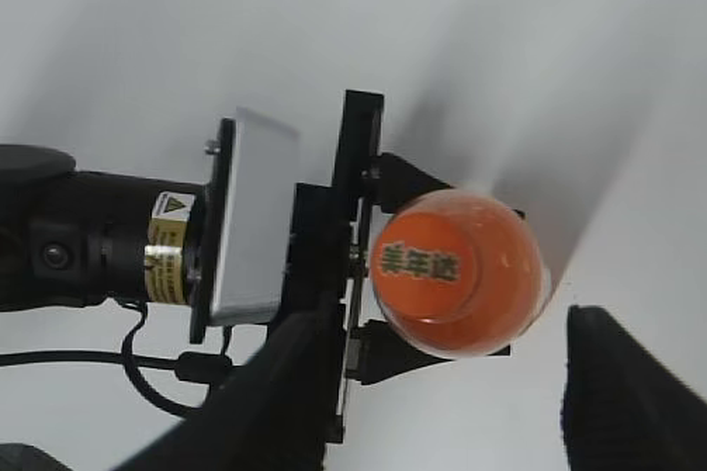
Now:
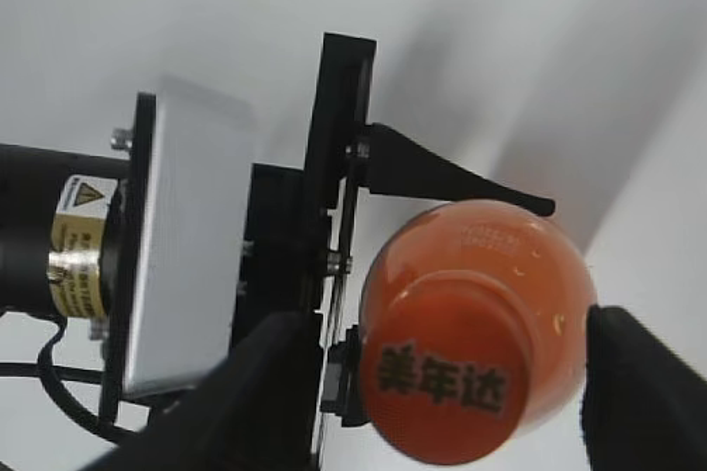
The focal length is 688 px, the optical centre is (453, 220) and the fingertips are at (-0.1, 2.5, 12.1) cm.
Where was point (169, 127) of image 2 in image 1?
[244, 137]
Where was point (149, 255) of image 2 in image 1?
[230, 217]
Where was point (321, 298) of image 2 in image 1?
[344, 291]
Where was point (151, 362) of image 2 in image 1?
[231, 293]
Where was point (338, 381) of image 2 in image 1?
[357, 353]
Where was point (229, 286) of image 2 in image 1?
[280, 263]
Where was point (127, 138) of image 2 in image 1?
[215, 146]
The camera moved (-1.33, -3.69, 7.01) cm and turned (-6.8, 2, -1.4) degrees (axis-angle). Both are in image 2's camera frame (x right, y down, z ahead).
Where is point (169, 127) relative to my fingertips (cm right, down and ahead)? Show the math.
In image 1: (244, 137)
Lens distortion: small
Corrected for the turn = (244, 137) rotated by (6.8, -2, 1.4) degrees = (216, 45)
Disparity in y = 45 - 127 = -82 px
Pixels from centre = 45 - 220 = -175 px
Depth = (focal length · move down - pixels from centre · move ahead) / disparity = (688 · (-3.69) - (-175) · 7.01) / (-82) = (-2538.72 - (-1226.75)) / (-82) = -1311.97 / (-82) = 16.0 cm
Right of the camera = (x - centre x) · depth / focal length = (169 - 453) · 16.0 / 688 = -6.6 cm
Down from the camera = (y - centre y) · depth / focal length = (127 - 220) · 16.0 / 688 = -2.2 cm
Offset = (right, down, depth) - fingertips = (-6.6, -2.2, 16.0) - (-0.1, 2.5, 12.1) = (-6.5, -4.7, 3.9) cm
Between the fingers? no
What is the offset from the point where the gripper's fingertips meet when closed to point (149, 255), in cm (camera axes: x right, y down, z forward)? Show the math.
In image 1: (230, 217)
Lens distortion: small
Corrected for the turn = (230, 217) rotated by (6.8, -2, 1.4) degrees = (202, 128)
Disparity in y = 128 - 255 = -127 px
Pixels from centre = 128 - 220 = -92 px
Depth = (focal length · move down - pixels from centre · move ahead) / disparity = (688 · (-3.69) - (-92) · 7.01) / (-127) = (-2538.72 - (-644.92)) / (-127) = -1893.8 / (-127) = 14.9 cm
Right of the camera = (x - centre x) · depth / focal length = (149 - 453) · 14.9 / 688 = -6.6 cm
Down from the camera = (y - centre y) · depth / focal length = (255 - 220) · 14.9 / 688 = 0.8 cm
Offset = (right, down, depth) - fingertips = (-6.6, 0.8, 14.9) - (-0.1, 2.5, 12.1) = (-6.5, -1.7, 2.8) cm
Between the fingers? no
